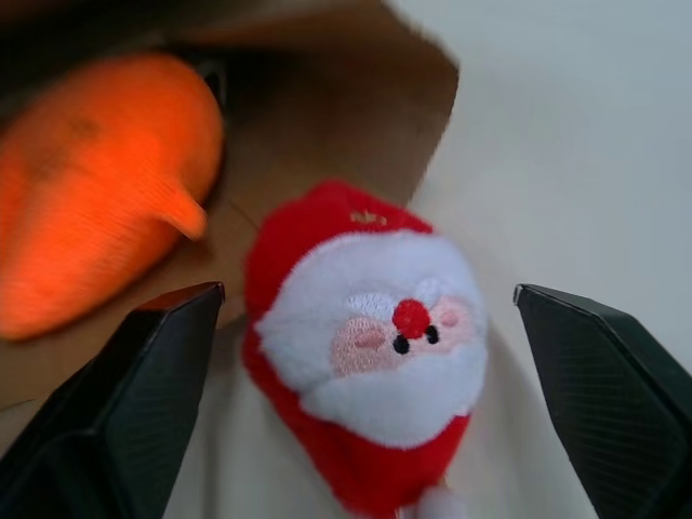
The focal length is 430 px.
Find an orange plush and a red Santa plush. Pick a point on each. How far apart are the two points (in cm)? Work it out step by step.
Orange plush: at (109, 162), depth: about 11.9 cm
Red Santa plush: at (363, 350), depth: about 8.8 cm
Gap in the image plane: about 8.3 cm
Depth gap = 11.9 - 8.8 = 3.1 cm
Distance = sqrt(gap in the image plane^2 + depth gap^2) = sqrt(8.3^2 + 3.1^2) = 8.9 cm
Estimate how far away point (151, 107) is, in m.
0.129
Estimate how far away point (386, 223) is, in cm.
10.3
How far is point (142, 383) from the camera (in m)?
0.061
